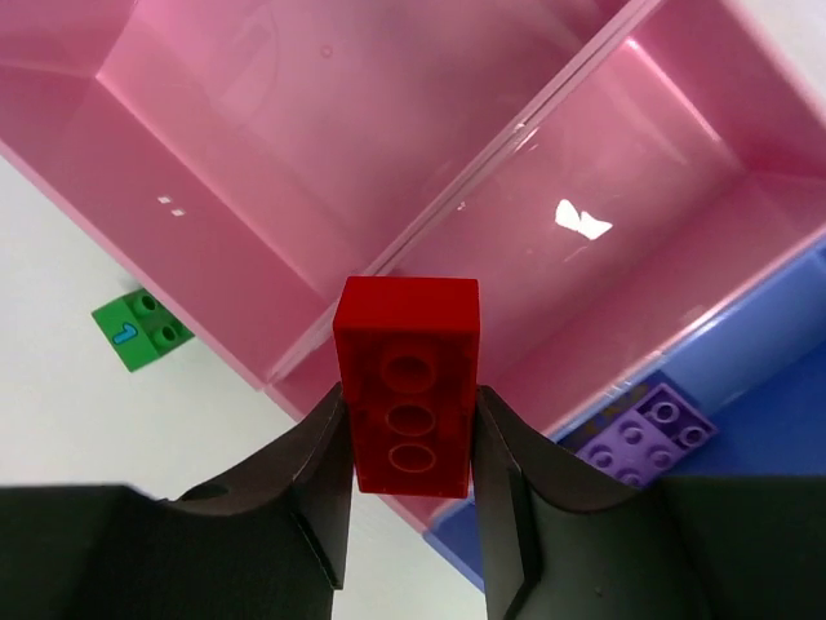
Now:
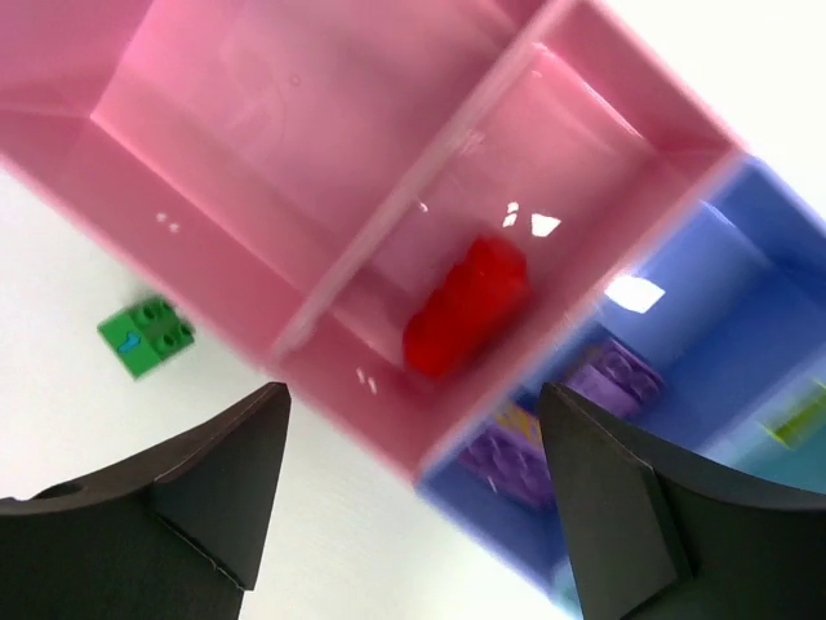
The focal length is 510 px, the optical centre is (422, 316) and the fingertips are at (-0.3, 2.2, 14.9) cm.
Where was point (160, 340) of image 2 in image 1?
[159, 334]
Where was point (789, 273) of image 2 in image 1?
out of view
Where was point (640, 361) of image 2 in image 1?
[690, 405]
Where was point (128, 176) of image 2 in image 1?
[132, 149]
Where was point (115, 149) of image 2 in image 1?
[121, 116]
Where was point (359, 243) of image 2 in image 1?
[393, 248]
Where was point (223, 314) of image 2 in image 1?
[224, 326]
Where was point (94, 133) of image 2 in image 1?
[99, 97]
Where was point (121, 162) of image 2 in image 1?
[126, 132]
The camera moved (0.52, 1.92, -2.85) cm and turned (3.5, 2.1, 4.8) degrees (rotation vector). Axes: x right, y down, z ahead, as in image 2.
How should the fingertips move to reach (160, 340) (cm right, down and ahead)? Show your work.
In image 1: (159, 334)
Lens distortion: small
Without the rotation = (159, 334) rotated by (-3.5, -2.1, -4.8) degrees = (137, 389)
Parallax in y = 389 - 340 = 49 px
Pixels from centre = 389 - 316 = 73 px
Depth = (focal length · move down - pixels from centre · move ahead) / parallax = (510 · 1.92 - 73 · (-2.85)) / 49 = (979.2 - (-208.05)) / 49 = 1187.25 / 49 = 24.2 cm
Right of the camera = (x - centre x) · depth / focal length = (160 - 422) · 24.2 / 510 = -12.4 cm
Down from the camera = (y - centre y) · depth / focal length = (340 - 316) · 24.2 / 510 = 1.1 cm
Offset = (right, down, depth) - fingertips = (-12.4, 1.1, 24.2) - (-0.3, 2.2, 14.9) = (-12.1, -1.1, 9.3) cm
Between the fingers? no
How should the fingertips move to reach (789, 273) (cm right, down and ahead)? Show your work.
In image 1: out of view, so can't triangulate
Depth by eye ≈ 21.5 cm
Right of the camera ≈ 15.7 cm
Down from the camera ≈ -1.8 cm
Offset = (right, down, depth) - fingertips = (15.7, -1.8, 21.5) - (-0.3, 2.2, 14.9) = (16.0, -4.0, 6.6) cm
Between the fingers? no
